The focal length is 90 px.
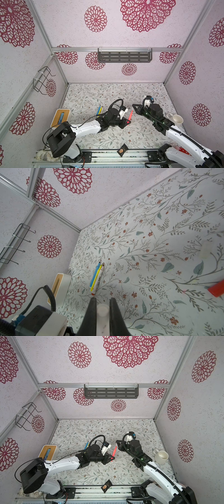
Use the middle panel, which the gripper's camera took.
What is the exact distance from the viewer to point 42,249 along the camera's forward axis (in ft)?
2.118

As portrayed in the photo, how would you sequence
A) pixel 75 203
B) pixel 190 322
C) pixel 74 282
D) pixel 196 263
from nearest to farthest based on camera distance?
1. pixel 190 322
2. pixel 196 263
3. pixel 74 282
4. pixel 75 203

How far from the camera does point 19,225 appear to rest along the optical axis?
0.543 meters

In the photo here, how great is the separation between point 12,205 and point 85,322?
86.0cm

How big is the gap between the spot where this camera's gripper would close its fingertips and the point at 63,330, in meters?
0.074

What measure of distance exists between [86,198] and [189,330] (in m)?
0.678

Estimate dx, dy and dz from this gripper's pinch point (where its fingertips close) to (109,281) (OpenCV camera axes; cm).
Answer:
(-0.1, 6.4, 28.9)

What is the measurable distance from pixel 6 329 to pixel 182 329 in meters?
0.297

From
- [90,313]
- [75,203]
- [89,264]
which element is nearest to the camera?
[90,313]

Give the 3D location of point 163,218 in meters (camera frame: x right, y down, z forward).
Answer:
(0.174, -0.110, 0.339)

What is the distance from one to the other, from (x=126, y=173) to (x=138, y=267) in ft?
1.341

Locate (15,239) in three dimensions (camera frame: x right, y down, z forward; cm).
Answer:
(-59.3, -7.2, 52.1)

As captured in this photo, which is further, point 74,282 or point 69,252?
point 69,252

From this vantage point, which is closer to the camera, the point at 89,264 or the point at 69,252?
the point at 89,264

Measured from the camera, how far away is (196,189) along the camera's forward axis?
30.4 centimetres

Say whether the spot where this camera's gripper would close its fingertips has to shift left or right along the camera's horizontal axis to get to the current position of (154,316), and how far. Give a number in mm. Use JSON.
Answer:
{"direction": "right", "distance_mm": 114}

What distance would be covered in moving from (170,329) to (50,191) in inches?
32.51

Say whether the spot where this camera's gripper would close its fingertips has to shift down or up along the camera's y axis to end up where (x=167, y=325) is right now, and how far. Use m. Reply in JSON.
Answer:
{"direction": "down", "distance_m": 0.107}

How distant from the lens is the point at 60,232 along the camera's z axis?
76.3 centimetres

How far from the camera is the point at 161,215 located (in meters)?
0.346

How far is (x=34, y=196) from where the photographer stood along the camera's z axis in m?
0.613

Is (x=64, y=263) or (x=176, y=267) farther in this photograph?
(x=64, y=263)

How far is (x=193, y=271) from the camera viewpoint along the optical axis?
23.6cm

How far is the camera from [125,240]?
0.415 metres

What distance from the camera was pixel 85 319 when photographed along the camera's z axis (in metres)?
0.065

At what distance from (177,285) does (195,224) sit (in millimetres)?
159

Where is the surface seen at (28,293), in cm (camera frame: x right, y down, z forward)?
(-53.8, 25.2, 56.0)
